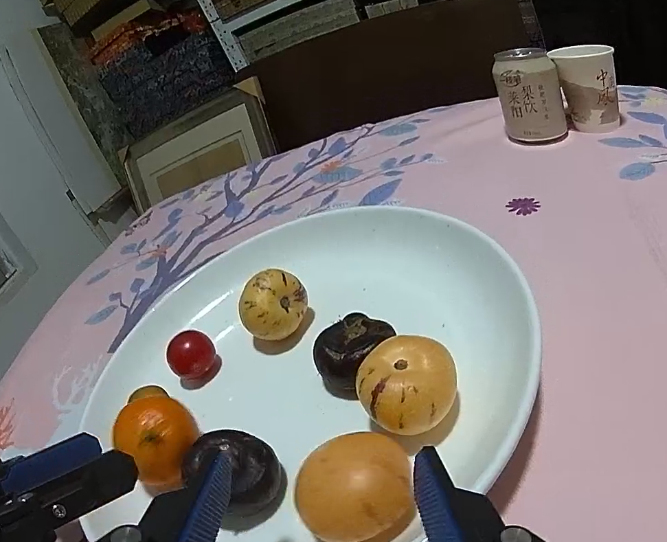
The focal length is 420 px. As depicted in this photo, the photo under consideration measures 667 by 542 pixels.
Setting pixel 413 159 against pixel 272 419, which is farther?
pixel 413 159

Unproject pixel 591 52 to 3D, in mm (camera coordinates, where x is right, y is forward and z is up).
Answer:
(263, 338, 242)

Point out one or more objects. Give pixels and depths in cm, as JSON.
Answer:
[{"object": "tan fruit", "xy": [354, 485], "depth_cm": 12.3}]

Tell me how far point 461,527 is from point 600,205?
26.7 cm

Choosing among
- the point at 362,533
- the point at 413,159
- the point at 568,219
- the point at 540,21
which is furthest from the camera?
the point at 540,21

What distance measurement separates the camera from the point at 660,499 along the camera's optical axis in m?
0.103

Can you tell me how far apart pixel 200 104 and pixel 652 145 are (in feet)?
4.738

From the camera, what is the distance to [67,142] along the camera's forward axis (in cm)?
133.5

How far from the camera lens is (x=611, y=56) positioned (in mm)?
306

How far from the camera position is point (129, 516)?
0.166 m

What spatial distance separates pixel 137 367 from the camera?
25.8cm

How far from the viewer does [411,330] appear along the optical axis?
0.219m

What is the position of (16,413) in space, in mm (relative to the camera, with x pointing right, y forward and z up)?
(-318, 317, -125)

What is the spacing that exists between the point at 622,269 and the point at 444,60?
108.5cm

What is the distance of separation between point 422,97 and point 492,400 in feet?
3.872

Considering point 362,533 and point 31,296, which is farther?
point 31,296

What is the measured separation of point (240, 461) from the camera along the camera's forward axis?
156 mm

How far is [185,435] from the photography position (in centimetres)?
18.0
